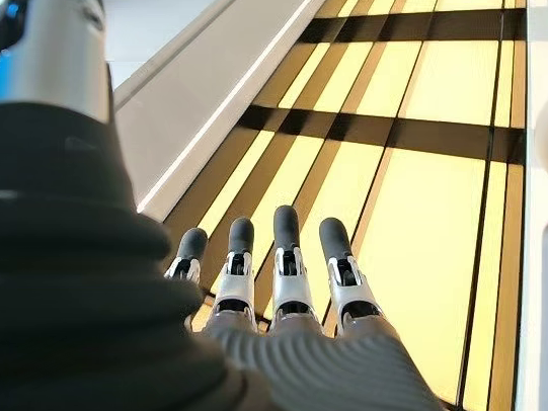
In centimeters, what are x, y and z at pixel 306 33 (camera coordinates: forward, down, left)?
(131.0, -74.1, -14.2)

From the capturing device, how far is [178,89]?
2.535ft

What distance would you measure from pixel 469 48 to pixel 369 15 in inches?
17.53

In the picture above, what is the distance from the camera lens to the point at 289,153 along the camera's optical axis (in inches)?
37.28

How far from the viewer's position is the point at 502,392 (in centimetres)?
51.1

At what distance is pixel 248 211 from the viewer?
0.855 m

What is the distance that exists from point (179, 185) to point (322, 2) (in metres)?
1.112

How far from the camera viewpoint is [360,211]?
780 millimetres

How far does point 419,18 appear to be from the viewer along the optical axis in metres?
1.190

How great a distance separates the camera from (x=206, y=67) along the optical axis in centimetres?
83.4

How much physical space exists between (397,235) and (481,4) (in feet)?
3.348

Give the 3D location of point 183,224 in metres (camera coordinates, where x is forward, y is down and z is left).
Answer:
(0.841, 0.049, 0.240)

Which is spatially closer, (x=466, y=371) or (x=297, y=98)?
(x=466, y=371)

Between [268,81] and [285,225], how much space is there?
112.8cm

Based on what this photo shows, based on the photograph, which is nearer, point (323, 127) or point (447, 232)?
point (447, 232)

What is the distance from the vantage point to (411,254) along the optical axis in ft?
2.248

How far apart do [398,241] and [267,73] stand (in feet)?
2.437

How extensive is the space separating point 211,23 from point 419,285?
80.3cm

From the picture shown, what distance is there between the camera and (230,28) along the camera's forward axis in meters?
0.884

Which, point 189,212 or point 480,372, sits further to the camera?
point 189,212

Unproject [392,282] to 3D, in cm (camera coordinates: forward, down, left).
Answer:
(65.8, 14.8, -23.1)
